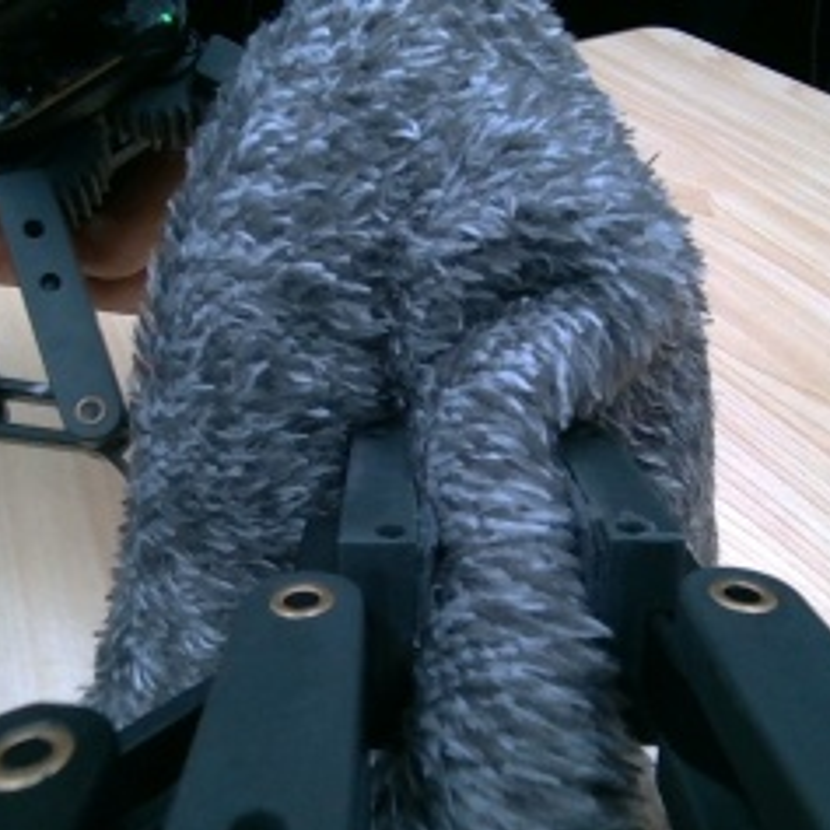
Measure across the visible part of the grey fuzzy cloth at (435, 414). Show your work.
True size ~ 8.0 cm
Edges: (136, 373), (709, 452)
Size in pixels = sqrt((709 - 136)**2 + (452 - 373)**2) = 578 px
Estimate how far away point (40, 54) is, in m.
0.129
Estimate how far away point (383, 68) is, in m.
0.089
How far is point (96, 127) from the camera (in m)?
0.139
